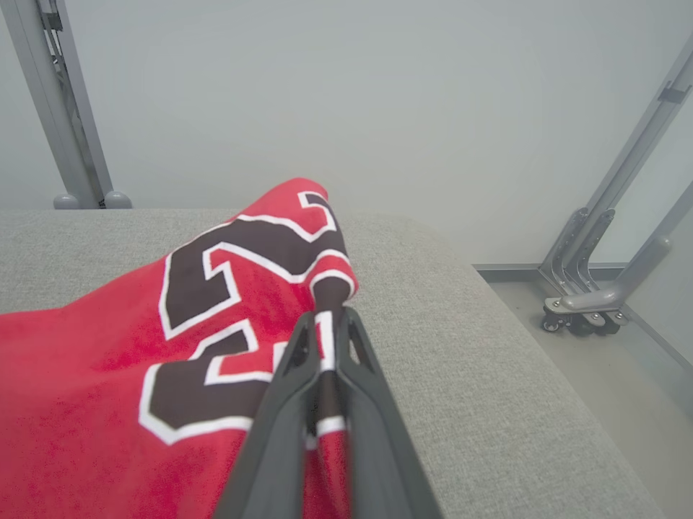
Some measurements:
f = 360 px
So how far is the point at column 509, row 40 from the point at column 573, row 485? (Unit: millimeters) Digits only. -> 603
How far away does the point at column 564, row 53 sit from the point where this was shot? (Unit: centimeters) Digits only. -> 59.2
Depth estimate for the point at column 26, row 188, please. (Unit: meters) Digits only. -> 0.526
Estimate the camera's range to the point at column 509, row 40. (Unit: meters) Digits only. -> 0.566
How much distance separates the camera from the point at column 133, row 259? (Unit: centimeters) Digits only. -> 25.4
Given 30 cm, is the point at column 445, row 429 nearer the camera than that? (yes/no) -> Yes
